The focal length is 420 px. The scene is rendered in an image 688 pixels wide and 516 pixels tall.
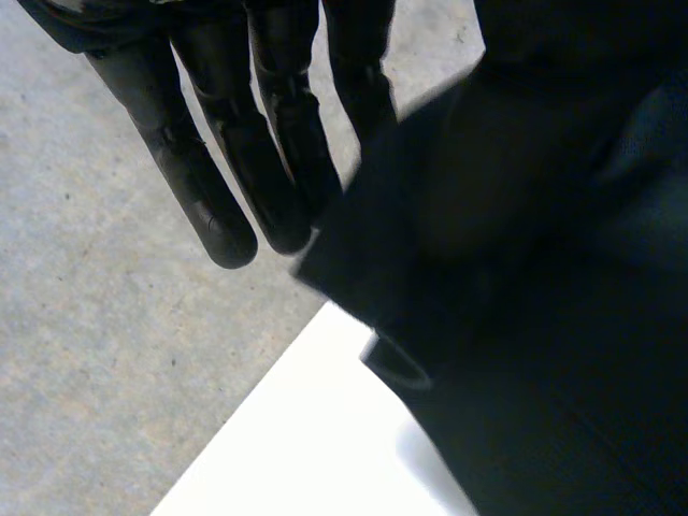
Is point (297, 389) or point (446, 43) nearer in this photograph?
point (297, 389)

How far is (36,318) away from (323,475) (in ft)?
1.31

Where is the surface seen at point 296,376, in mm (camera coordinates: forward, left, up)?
(450, 52, -123)

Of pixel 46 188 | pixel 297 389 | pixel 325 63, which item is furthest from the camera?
pixel 325 63

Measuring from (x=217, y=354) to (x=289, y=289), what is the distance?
0.401ft

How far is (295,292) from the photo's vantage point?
1.856 feet

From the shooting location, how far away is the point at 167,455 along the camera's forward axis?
0.52m

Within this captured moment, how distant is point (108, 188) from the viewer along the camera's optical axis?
49.6 cm

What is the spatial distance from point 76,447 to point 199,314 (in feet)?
0.66

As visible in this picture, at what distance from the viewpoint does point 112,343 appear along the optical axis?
497mm

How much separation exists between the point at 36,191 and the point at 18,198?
1.8 centimetres

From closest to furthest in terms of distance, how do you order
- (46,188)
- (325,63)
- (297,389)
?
(297,389) < (46,188) < (325,63)

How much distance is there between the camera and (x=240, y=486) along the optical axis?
0.36m

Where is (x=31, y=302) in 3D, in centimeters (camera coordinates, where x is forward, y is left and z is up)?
(47.2, 35.4, -4.6)

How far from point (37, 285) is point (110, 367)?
0.403 ft

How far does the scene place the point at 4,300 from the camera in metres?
0.46

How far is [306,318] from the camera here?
1.869 feet

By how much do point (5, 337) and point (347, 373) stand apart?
1.298 feet

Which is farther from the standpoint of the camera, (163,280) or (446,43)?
(446,43)

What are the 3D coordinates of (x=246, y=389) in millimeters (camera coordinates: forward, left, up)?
(544, 127, -166)

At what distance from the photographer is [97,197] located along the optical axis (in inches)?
19.39

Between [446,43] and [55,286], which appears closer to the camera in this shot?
[55,286]

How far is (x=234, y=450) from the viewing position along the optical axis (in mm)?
434
